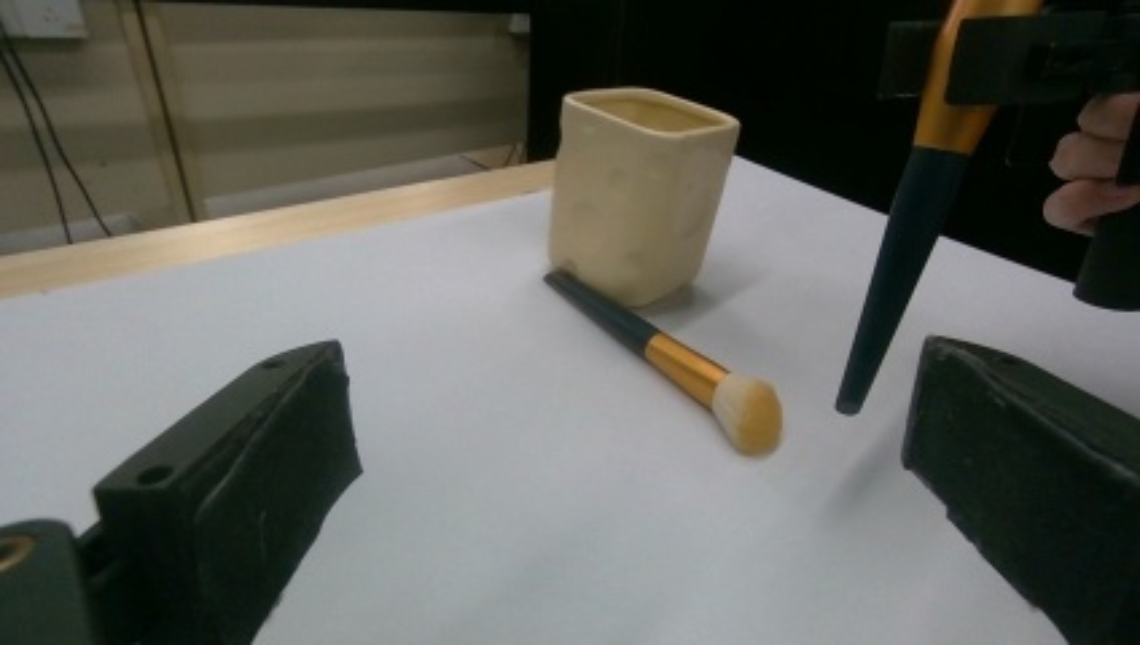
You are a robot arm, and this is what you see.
<question>Can you estimate how wide the cup @ column 646, row 146 actually is? Give it in cm. Roughly is fine. Don't use digits.</question>
<answer>ten centimetres</answer>
<question>Find the distance between the makeup brush @ column 738, row 396 and the camera. Give it in cm. Roughly is fine. Don't use digits.</question>
<answer>twenty-six centimetres</answer>
<question>How far does the cup @ column 646, row 146 lie from the point of view of this shot? Give it in cm. Roughly is fine. Don't use digits.</question>
<answer>twenty-nine centimetres</answer>
